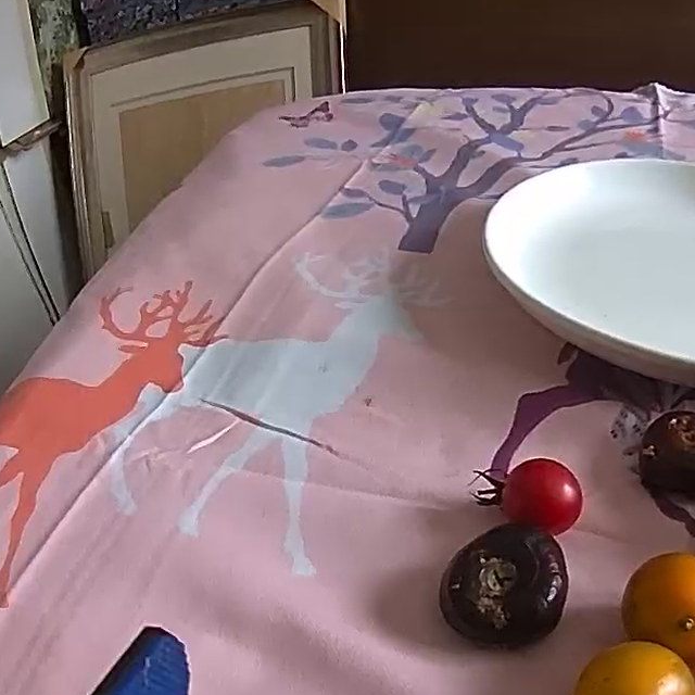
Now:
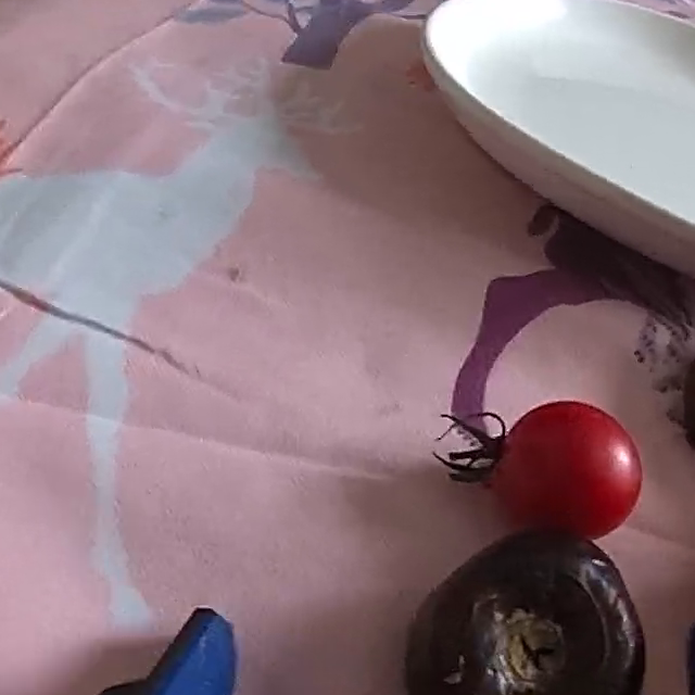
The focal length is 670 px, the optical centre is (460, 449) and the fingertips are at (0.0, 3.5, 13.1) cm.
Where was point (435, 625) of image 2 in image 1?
[453, 569]
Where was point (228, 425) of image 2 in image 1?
[363, 483]
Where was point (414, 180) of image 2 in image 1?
[482, 334]
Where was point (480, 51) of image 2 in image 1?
[533, 232]
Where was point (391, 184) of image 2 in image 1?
[466, 338]
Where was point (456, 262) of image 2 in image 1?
[503, 386]
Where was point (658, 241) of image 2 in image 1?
[633, 361]
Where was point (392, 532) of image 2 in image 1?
[446, 533]
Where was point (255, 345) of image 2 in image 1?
[380, 442]
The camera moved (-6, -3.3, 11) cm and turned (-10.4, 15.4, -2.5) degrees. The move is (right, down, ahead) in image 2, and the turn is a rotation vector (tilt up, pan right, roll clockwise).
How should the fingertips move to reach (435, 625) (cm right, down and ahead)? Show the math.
Same point in image 1: (453, 569)
Lens distortion: small
Without the rotation = (453, 569) rotated by (10.4, -15.4, 2.5) degrees = (266, 443)
Disparity in y = 443 - 625 = -182 px
Pixels from centre = 443 - 449 = -6 px
Depth = (focal length * move down - pixels from centre * move ahead) / disparity = (670 * (-3.3) - (-6) * 11) / (-182) = (-2211 - (-66)) / (-182) = -2145 / (-182) = 11.8 cm
Right of the camera = (x - centre x) * depth / focal length = (435 - 460) * 11.8 / 670 = -0.4 cm
Down from the camera = (y - centre y) * depth / focal length = (625 - 449) * 11.8 / 670 = 3.1 cm
Offset = (right, down, depth) - fingertips = (-0.4, 3.1, 11.8) - (0.0, 3.5, 13.1) = (-0.4, -0.4, -1.3) cm
Is that point where the fingertips would close? yes
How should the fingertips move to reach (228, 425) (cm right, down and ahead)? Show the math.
Same point in image 1: (363, 483)
Lens distortion: small
Without the rotation = (363, 483) rotated by (10.4, -15.4, 2.5) degrees = (166, 349)
Disparity in y = 349 - 425 = -76 px
Pixels from centre = 349 - 449 = -100 px
Depth = (focal length * move down - pixels from centre * move ahead) / disparity = (670 * (-3.3) - (-100) * 11) / (-76) = (-2211 - (-1100)) / (-76) = -1111 / (-76) = 14.6 cm
Right of the camera: about -5.3 cm
Down from the camera: about -0.6 cm
Offset = (right, down, depth) - fingertips = (-5.3, -0.6, 14.6) - (0.0, 3.5, 13.1) = (-5.3, -4.1, 1.5) cm
Is that point where the fingertips would close? no
